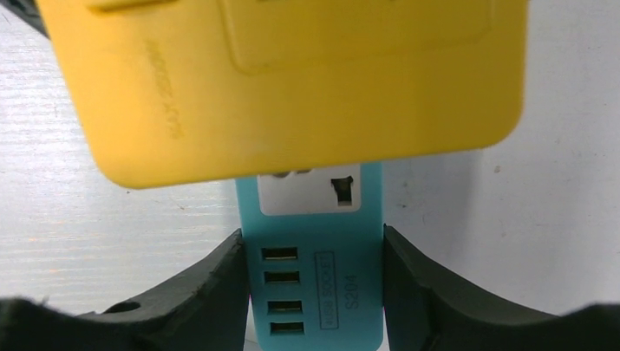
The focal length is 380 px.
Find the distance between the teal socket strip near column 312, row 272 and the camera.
approximately 126 mm

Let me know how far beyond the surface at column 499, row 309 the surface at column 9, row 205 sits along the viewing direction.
approximately 103 mm

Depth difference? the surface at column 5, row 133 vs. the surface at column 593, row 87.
approximately 22 mm

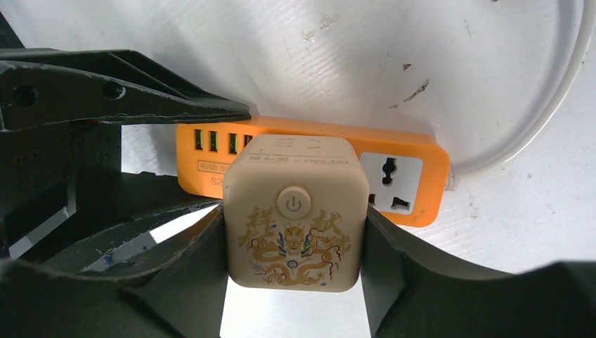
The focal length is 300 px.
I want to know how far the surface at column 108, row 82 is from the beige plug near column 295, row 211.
approximately 105 mm

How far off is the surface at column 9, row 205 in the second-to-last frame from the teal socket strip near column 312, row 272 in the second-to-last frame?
approximately 141 mm

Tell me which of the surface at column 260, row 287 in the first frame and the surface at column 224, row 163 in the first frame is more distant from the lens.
the surface at column 260, row 287 in the first frame

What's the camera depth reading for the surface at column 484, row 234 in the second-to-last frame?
approximately 154 mm

